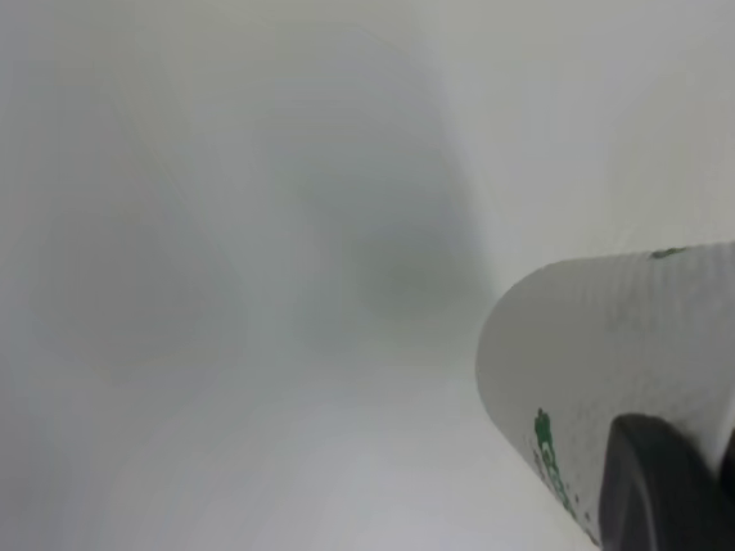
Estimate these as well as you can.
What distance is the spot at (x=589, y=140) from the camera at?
349 mm.
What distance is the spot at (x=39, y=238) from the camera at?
307 mm.
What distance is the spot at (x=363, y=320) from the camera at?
327 mm.
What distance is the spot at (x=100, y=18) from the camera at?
316 mm.
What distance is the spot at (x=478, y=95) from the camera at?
341 mm.
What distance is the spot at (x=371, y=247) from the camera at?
329 mm.
